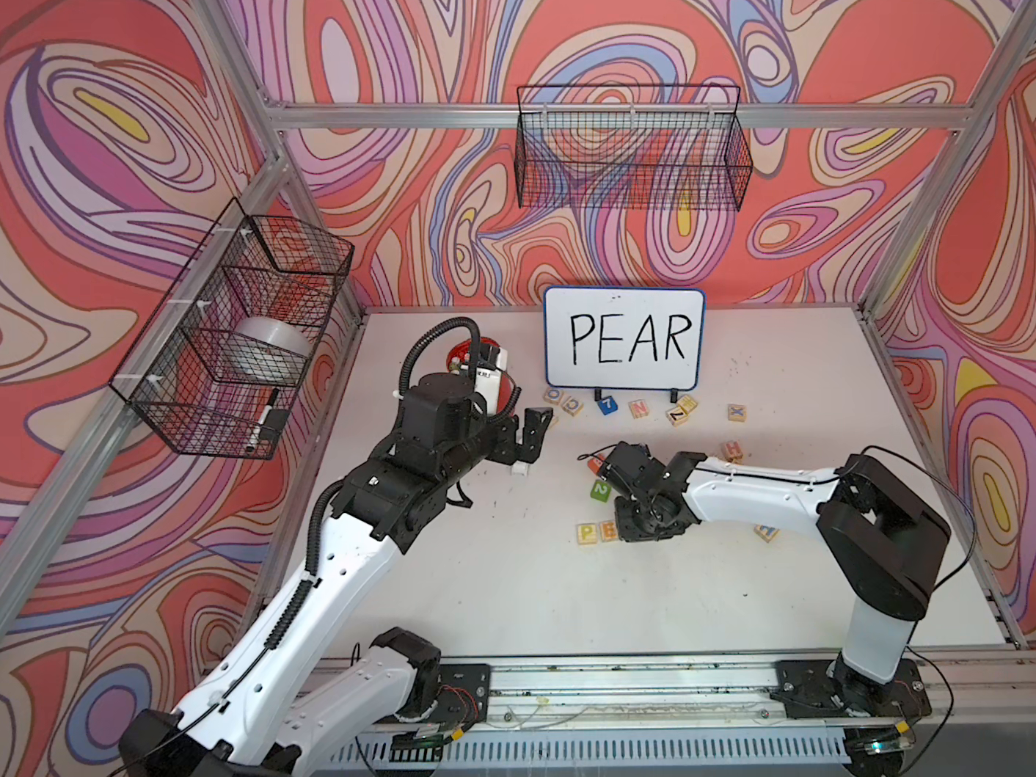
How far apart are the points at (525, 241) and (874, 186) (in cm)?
70.1
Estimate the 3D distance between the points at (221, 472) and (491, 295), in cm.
62.3
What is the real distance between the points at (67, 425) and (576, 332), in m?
0.709
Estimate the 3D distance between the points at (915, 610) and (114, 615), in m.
0.858
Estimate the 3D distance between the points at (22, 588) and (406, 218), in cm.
78.3
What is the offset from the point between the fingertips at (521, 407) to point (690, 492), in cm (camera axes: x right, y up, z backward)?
21.1, -8.8, 12.1
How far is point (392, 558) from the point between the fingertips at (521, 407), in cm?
29.4
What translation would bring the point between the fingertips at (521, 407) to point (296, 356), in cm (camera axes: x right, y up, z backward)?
-30.0, 7.0, 2.0
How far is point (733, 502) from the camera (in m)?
0.583
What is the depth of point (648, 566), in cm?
87.0
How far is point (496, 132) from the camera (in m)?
0.957
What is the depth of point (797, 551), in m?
0.886
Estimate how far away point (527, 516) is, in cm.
91.9
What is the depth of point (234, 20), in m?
0.801
